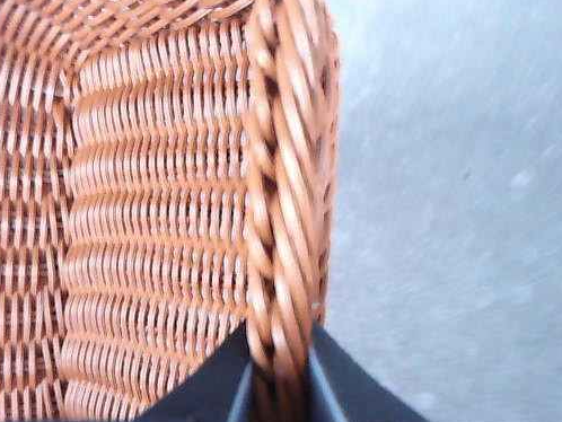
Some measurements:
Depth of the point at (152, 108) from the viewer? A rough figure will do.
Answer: Maybe 9 inches.
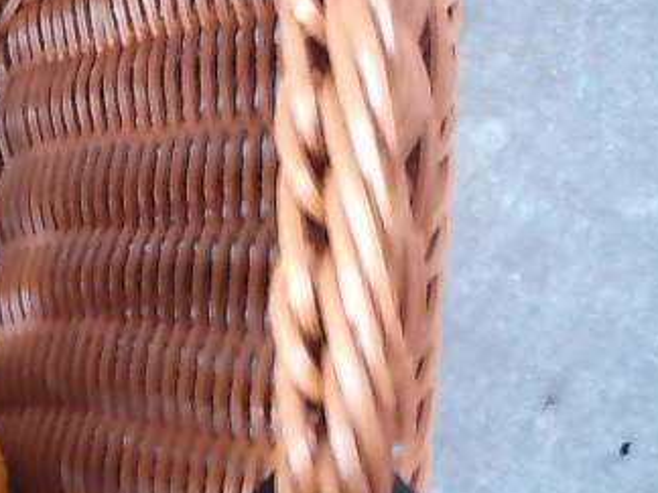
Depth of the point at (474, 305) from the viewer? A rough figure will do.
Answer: Maybe 11 inches.
